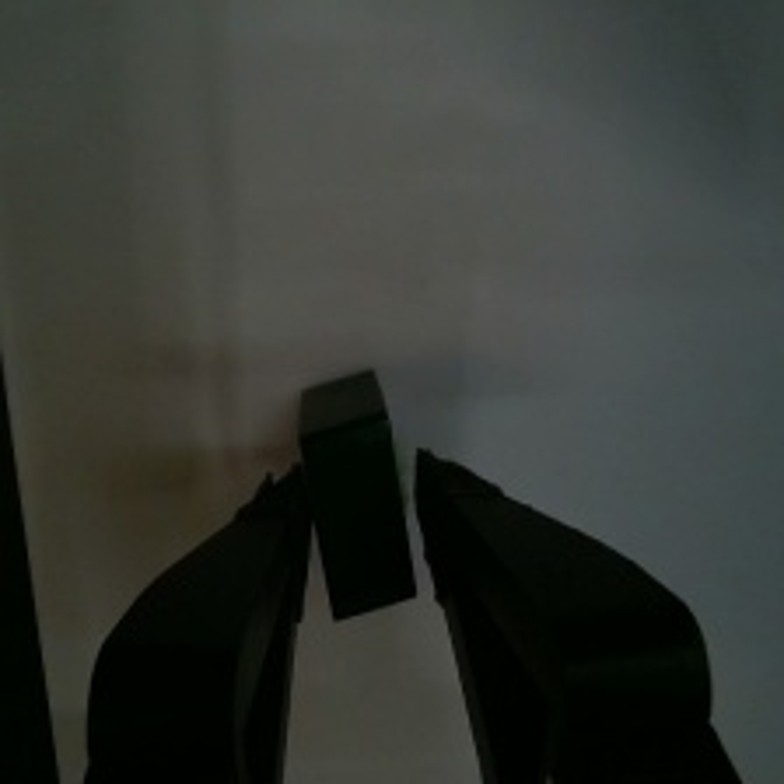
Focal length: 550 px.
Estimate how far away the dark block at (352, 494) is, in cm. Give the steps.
Physical size ≈ 2.1 cm
Edges: (308, 502), (401, 487)
Size in the image = √((401 - 308)² + (502 - 487)²) = 94 px
Depth = focal length × physical size / size in the image = 550 × 2.1 / 94 = 12.3 cm
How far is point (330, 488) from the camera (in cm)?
12.3
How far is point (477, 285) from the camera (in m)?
0.153
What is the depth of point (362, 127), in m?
0.143
